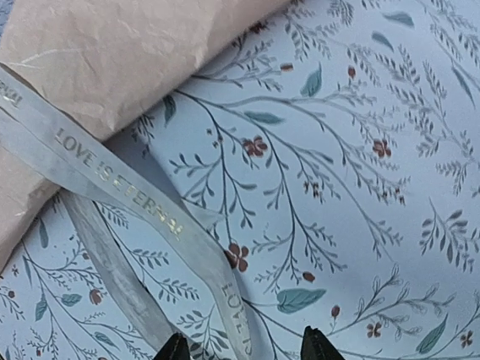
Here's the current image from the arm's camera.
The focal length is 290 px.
If you stood beside the camera facing the same way as the lens, which side is the printed white ribbon at (13, 114) on, left or right? Left
In which direction, left or right, would the peach-tan paper at (102, 57) travel across the frame if it were taken away from the middle? Left
